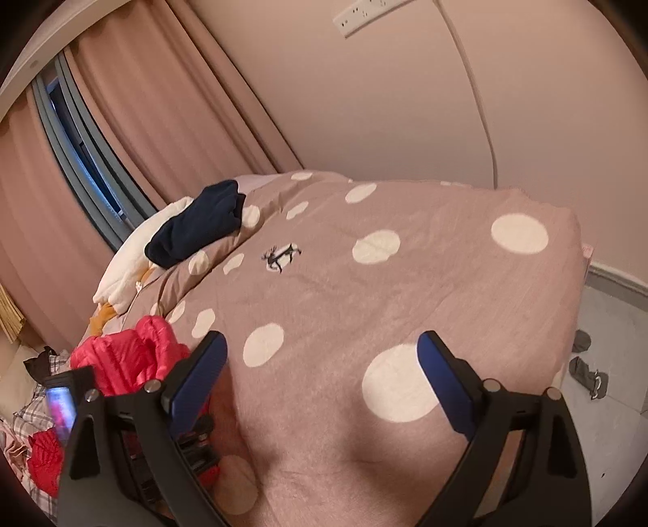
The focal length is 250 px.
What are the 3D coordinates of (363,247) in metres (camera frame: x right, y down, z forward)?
(0.054, -0.027, 0.358)

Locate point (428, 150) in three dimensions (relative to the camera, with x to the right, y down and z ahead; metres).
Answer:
(0.369, -0.416, 0.777)

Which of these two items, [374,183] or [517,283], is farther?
[374,183]

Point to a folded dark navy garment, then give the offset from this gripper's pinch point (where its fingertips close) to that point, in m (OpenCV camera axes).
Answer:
(199, 221), offset (-0.368, -0.163, 0.517)

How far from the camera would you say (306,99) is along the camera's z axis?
100.7 centimetres

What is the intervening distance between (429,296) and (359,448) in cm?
16.1

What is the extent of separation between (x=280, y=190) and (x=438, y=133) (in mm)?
562

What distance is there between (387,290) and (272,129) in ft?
4.843

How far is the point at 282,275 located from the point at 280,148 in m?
1.306

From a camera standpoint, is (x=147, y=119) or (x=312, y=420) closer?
(x=312, y=420)

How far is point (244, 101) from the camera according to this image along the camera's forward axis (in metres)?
1.233

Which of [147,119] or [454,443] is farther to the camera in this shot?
[147,119]

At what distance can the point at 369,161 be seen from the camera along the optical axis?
3.478 feet

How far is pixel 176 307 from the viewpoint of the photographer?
1.897ft

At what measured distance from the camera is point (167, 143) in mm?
1079

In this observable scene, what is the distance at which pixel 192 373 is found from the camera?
0.077 metres

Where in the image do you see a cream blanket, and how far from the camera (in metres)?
[133, 259], 0.690 metres

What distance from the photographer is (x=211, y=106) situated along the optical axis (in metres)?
1.138

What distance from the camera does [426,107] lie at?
64.5 cm

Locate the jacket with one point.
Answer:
(129, 352)
